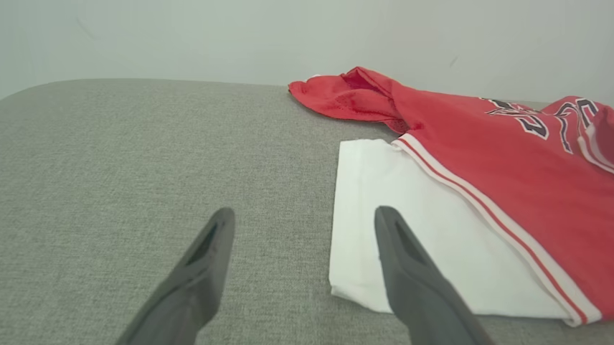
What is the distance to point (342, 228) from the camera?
8.18 inches

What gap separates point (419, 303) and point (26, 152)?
12.39 inches

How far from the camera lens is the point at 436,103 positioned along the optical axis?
0.29m

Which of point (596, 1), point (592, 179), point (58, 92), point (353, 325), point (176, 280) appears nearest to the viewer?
point (176, 280)

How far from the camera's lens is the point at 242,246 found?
0.640 feet

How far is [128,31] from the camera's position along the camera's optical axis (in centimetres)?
55.2

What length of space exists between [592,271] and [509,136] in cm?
11.4

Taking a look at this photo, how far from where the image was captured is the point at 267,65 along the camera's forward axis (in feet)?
1.92

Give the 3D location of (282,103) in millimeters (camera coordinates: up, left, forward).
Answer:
(69, 25, 361)

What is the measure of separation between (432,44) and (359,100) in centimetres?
32.5

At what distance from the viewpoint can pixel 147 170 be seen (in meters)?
0.25

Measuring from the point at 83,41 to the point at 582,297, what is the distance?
69.0cm

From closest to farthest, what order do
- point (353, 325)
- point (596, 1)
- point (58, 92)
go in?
point (353, 325) → point (58, 92) → point (596, 1)

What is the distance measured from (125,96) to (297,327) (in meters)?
0.32

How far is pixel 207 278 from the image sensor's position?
0.08 m

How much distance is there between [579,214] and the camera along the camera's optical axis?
221 millimetres

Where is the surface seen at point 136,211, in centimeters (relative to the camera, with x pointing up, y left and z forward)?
(-2.4, 10.7, 21.3)

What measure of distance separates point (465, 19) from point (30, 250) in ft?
2.01

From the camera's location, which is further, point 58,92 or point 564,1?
point 564,1

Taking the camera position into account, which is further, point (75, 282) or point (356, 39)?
point (356, 39)

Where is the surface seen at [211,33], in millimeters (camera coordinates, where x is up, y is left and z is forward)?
(217, 148, 558)

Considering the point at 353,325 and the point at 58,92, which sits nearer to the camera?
the point at 353,325

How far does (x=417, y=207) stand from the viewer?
0.740 feet
